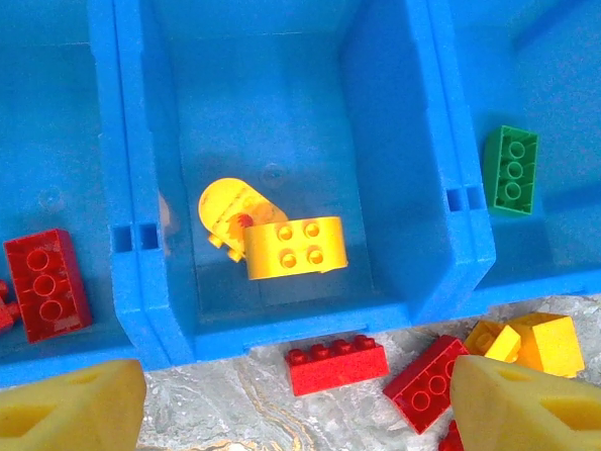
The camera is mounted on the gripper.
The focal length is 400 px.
- Is the list [the green brick at x=511, y=170, the red brick at x=336, y=364] already sorted by image x from largest to smallest, with x growing rightward?
- Yes
- To grab the red brick at x=336, y=364 from the side while staying clear of the green brick at x=511, y=170, approach from its right or left side, camera's view?
- Left
- If the image were displayed upside down on a monitor, which of the red brick at x=336, y=364 or the green brick at x=511, y=170 would a viewer see further down the screen?
- The green brick
